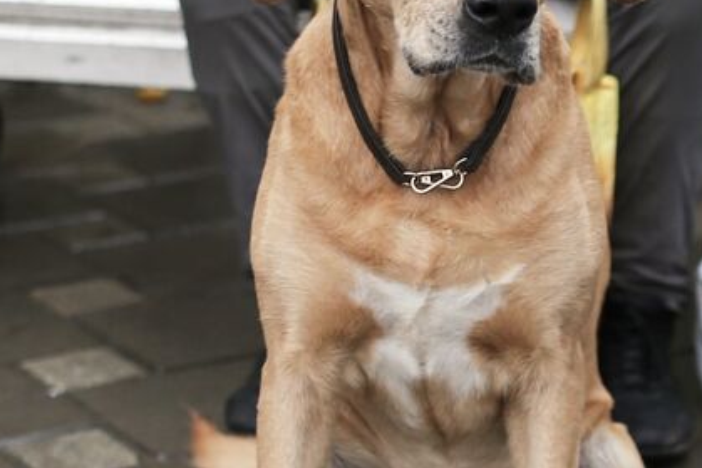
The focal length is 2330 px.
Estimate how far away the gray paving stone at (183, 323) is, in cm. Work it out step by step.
Edge pixels: (86, 322), (254, 305)
Real span ≈ 34.3 cm
Span in pixels = √((254 − 86)² + (322 − 305)²) = 169 px
Distance from the camera = focal length × real span / span in pixels = 2330 × 34.3 / 169 = 472.9 cm
